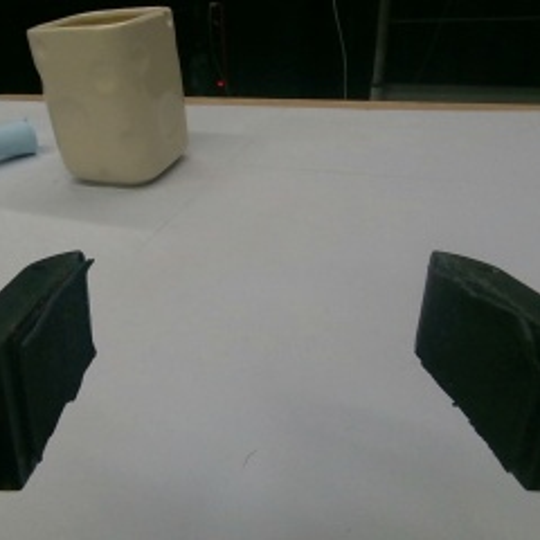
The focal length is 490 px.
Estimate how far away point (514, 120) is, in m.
0.395
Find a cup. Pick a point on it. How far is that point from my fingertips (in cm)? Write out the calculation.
Where the fingertips would meet: at (253, 298), depth ≈ 11.2 cm
Cup: at (104, 55), depth ≈ 30.0 cm
Forward = object depth - fingertip depth = 30.0 - 11.2 = 18.8 cm
Right of the fingertips ≈ -7.7 cm
Down from the fingertips ≈ -13.8 cm
Total distance = √(forward² + right² + down²) = √(18.8² + (-7.7)² + (-13.8)²) = 24.6 cm
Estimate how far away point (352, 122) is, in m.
0.432
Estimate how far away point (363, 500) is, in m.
0.146
